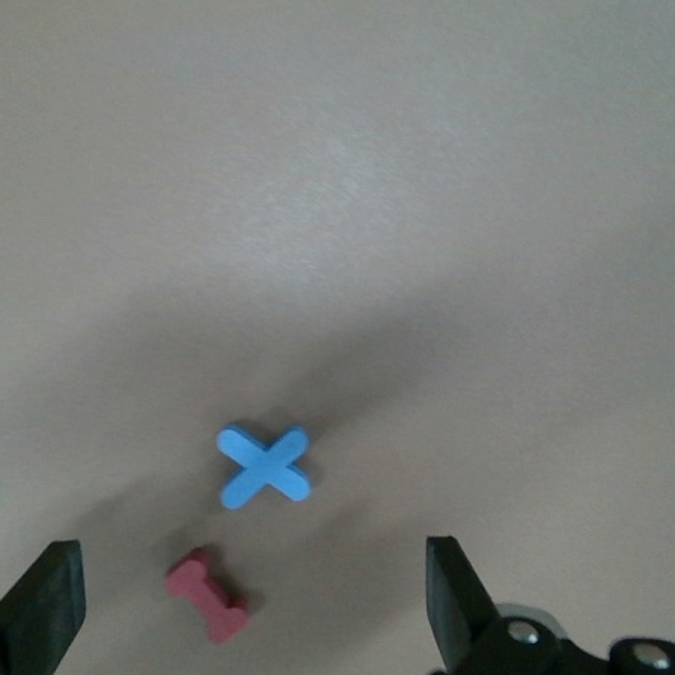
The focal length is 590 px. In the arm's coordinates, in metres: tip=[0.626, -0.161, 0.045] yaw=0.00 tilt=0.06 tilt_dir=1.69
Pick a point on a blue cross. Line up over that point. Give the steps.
Blue cross: at (267, 467)
Where the gripper would land: (264, 490)
Offset right in the image ~ 0.001 m
Offset up in the image ~ 0.011 m
Image right, in the arm's axes = (cos(yaw), sin(yaw)) = (cos(0.00), sin(0.00)) = (1.000, 0.000)
Image up, in the arm's axes = (-sin(yaw), cos(yaw)) = (0.000, 1.000)
Move = offset right * image right + offset up * image up = 0.001 * (1.000, 0.000) + 0.011 * (0.000, 1.000) = (0.001, 0.011) m
New position = tip + move = (0.626, -0.161) + (0.001, 0.011) = (0.627, -0.150) m
Length of the move = sqrt(0.001**2 + 0.011**2) = 0.011 m
Lined up before the move (within 0.02 m)? 0.011 < 0.02, so yes
